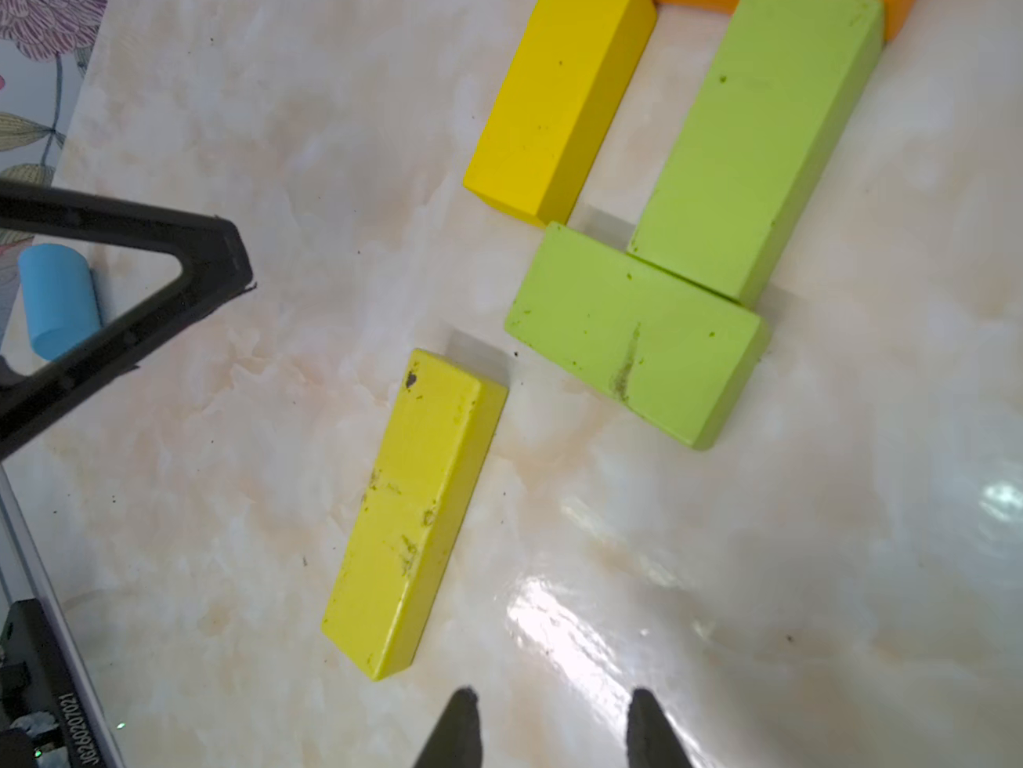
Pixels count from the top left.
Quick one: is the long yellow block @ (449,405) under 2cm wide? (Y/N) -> N
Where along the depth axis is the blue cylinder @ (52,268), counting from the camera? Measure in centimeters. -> Roughly 28.6cm.
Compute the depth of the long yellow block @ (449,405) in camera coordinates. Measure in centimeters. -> The long yellow block @ (449,405) sits about 15.1cm away.
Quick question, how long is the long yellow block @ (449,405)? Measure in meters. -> Looks like 0.090m.
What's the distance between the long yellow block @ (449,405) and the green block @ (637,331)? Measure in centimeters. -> Best guess: 5.9cm.
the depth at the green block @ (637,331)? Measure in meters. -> 0.124m, roughly.
